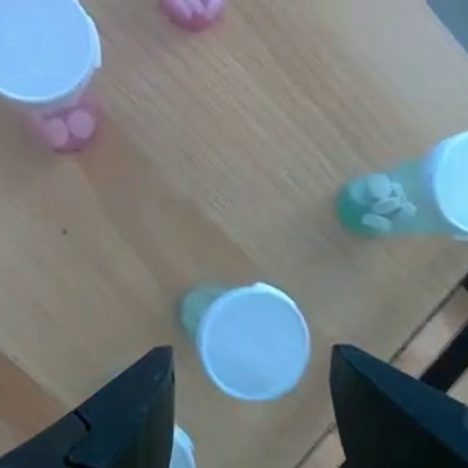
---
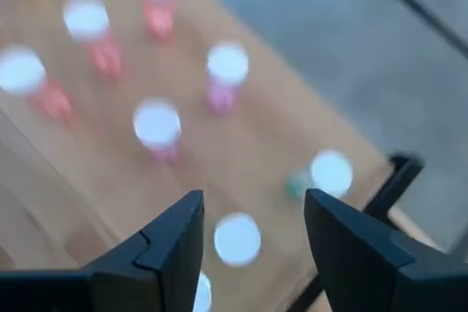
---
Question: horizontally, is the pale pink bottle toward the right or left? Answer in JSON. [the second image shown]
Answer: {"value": "left"}

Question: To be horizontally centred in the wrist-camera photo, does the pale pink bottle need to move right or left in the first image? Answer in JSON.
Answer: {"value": "right"}

